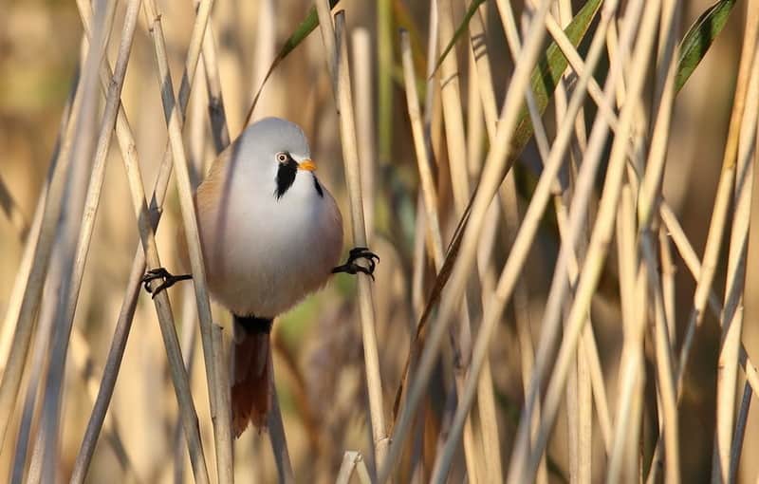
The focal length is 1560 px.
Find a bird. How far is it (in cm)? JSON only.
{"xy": [262, 249], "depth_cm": 59.4}
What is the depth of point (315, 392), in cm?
75.6
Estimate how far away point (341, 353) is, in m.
0.77
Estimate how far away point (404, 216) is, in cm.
73.3
